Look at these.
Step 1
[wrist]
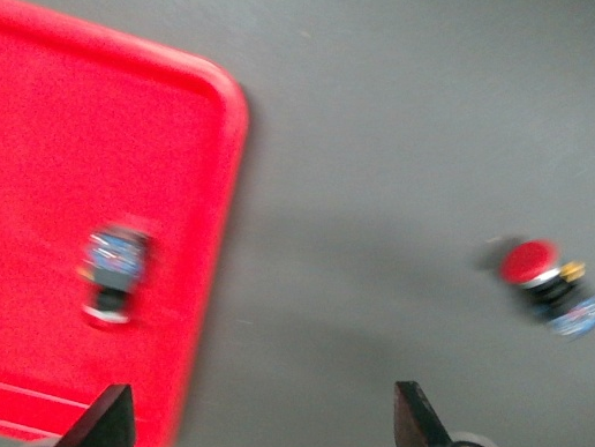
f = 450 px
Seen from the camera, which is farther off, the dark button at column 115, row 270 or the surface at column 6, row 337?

the surface at column 6, row 337

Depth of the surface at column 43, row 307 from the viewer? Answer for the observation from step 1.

362 millimetres

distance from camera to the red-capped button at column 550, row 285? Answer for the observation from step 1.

325 millimetres

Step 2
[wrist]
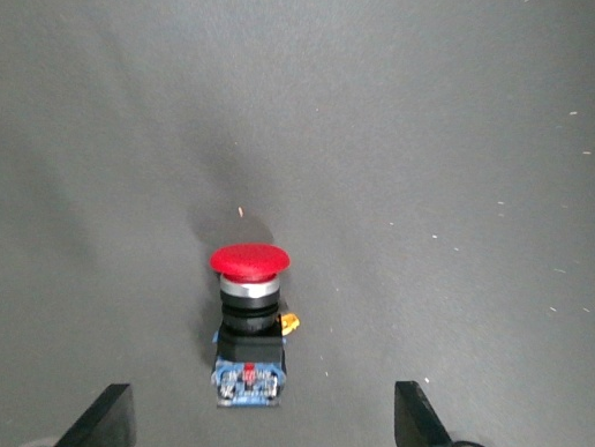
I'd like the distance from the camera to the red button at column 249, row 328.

213 millimetres

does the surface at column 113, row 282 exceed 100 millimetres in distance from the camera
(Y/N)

Y

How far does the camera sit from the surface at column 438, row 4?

228 millimetres

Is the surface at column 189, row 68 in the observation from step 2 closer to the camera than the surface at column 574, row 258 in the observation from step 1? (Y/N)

Y

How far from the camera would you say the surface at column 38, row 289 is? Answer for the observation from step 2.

234 millimetres

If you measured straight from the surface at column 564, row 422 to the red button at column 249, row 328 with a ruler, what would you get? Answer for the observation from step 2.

210 millimetres

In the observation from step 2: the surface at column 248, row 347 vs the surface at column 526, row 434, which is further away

the surface at column 526, row 434

